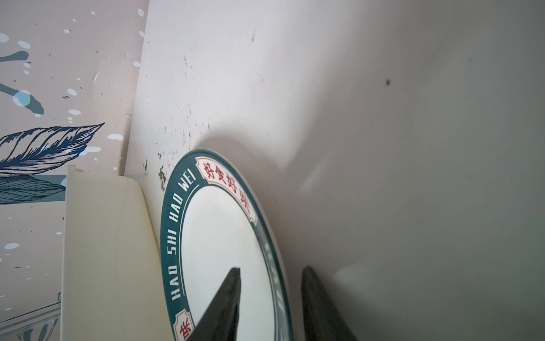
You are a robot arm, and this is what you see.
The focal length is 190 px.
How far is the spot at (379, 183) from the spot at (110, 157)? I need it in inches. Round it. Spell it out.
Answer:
Twenty-two inches
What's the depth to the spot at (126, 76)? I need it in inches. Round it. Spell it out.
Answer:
Fourteen inches
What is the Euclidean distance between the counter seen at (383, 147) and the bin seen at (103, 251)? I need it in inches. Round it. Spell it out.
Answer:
Twelve inches
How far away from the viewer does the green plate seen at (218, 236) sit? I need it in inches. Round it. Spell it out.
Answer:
Six inches
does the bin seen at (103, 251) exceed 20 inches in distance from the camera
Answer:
No
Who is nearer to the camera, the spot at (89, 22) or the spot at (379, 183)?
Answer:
The spot at (379, 183)
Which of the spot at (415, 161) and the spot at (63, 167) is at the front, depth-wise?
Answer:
The spot at (415, 161)
